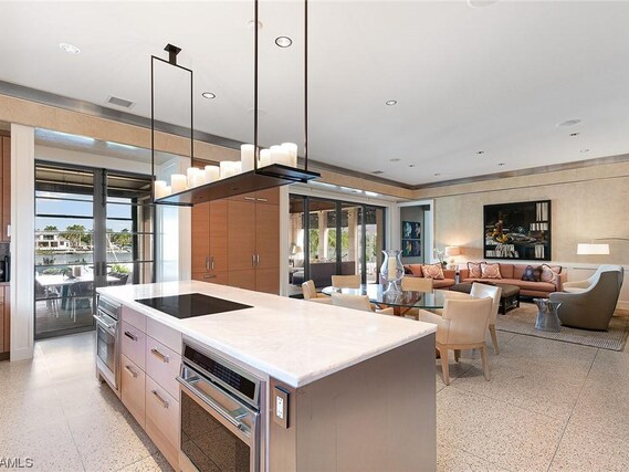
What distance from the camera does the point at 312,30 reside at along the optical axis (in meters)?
2.56

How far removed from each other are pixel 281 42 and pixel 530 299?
275 inches

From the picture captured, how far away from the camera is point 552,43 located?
107 inches

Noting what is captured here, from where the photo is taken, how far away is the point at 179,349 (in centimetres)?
176

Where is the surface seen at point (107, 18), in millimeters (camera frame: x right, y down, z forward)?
(-1530, -1610, 2432)

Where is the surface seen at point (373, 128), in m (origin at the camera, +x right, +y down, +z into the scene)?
(0.84, -1.54, 4.74)

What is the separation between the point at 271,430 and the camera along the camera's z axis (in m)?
1.19

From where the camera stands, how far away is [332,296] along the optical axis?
336 cm

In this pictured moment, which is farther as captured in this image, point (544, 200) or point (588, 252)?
point (544, 200)

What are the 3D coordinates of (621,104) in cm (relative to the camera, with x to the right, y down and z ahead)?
(360, -154, 389)

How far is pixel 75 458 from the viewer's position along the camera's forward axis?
205 centimetres

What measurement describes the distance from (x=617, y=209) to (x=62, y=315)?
31.9ft

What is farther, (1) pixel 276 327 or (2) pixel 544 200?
(2) pixel 544 200

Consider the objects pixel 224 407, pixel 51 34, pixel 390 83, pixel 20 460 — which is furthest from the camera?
pixel 390 83

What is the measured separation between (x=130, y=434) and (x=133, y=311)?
85 cm

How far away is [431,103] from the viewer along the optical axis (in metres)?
3.88

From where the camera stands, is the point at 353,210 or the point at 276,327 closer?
the point at 276,327

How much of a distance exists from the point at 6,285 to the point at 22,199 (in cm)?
95

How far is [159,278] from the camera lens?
16.9 feet

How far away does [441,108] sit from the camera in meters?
4.03

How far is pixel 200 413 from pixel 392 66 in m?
3.13

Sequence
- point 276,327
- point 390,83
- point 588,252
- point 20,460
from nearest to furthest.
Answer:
point 276,327 < point 20,460 < point 390,83 < point 588,252

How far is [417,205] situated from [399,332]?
8558 mm
